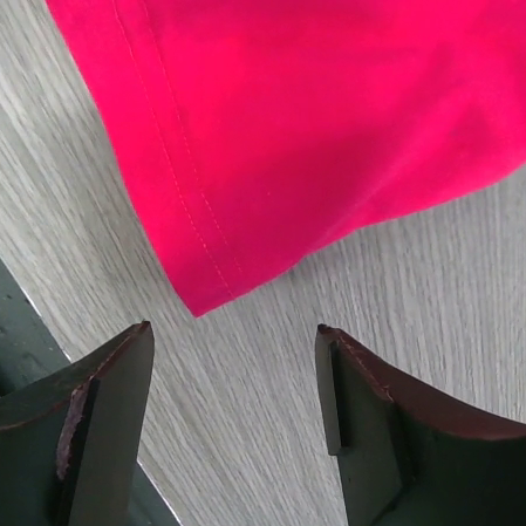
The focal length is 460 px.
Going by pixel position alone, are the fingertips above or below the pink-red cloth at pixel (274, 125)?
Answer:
below
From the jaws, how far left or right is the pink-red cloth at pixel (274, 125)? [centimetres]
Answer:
right: 1.2 cm
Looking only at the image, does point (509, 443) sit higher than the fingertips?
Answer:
no
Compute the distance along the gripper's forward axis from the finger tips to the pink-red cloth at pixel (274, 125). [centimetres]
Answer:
4.3 cm
